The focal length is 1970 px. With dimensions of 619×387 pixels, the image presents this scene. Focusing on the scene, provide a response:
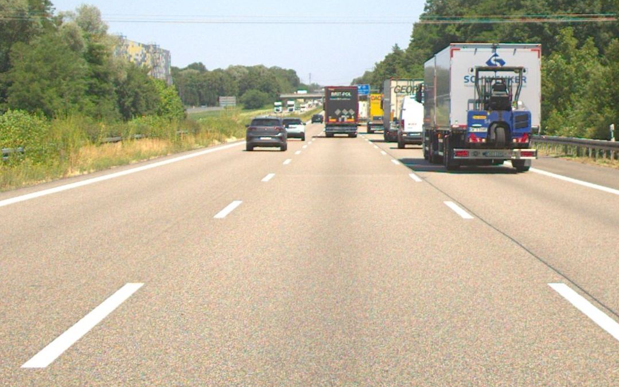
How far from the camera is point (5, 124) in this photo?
49.6 meters

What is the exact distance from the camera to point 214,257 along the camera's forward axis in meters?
21.0

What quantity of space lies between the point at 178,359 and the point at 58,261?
8.55 metres

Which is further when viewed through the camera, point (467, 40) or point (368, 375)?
point (467, 40)

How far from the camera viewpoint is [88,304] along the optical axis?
628 inches

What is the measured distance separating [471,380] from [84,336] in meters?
3.35

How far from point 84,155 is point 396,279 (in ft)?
105

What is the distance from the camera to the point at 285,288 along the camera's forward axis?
57.7 ft

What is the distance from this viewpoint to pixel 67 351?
12823 millimetres

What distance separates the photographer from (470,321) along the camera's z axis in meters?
14.7

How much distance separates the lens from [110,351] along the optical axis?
42.2 feet

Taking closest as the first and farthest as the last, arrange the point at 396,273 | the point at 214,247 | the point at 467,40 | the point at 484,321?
the point at 484,321 → the point at 396,273 → the point at 214,247 → the point at 467,40

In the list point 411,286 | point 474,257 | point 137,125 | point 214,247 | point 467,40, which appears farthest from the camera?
point 137,125

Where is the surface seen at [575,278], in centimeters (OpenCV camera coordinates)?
(255, 82, 1887)

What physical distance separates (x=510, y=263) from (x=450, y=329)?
650 cm

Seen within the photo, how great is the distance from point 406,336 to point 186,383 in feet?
9.09

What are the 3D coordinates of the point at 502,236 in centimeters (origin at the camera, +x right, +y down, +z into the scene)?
(247, 55, 2523)

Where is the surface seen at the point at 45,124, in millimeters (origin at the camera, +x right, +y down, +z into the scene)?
(-6771, -1772, 50556)

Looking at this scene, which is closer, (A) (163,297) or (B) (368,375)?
(B) (368,375)

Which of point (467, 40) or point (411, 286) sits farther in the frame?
point (467, 40)

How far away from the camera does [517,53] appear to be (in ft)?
176

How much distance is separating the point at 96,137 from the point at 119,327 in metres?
43.8

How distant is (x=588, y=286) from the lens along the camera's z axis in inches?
698
